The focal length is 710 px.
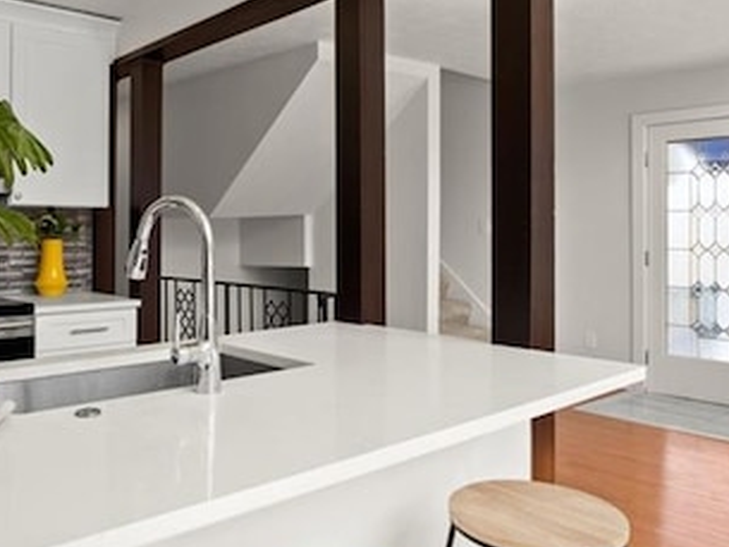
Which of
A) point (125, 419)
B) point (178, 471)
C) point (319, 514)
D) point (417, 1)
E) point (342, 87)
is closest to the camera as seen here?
point (178, 471)

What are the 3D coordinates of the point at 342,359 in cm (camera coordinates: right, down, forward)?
(-6, 21, 179)

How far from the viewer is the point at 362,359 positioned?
178cm

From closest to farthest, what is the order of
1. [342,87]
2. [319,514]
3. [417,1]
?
[319,514] < [342,87] < [417,1]

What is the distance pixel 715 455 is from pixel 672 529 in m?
1.13

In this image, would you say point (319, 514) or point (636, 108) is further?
point (636, 108)

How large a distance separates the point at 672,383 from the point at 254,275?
322 centimetres

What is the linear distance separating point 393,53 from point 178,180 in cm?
183

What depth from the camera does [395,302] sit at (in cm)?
521

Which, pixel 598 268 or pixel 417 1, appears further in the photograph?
pixel 598 268

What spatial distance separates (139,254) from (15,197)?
93.4 inches

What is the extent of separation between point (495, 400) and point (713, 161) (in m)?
4.36

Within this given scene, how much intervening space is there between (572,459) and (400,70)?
8.46 ft

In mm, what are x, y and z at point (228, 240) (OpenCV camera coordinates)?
(-1131, -279, 5670)

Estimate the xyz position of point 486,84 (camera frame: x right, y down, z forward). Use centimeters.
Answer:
(99, -160, 606)

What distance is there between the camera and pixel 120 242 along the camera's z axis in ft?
14.0

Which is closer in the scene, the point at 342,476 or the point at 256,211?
the point at 342,476

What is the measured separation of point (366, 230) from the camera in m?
2.44

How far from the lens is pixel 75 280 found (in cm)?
403

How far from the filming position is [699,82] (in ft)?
16.5

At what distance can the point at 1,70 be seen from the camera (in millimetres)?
3287

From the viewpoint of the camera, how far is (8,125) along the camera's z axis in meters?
1.04

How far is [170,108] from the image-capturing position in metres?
5.08
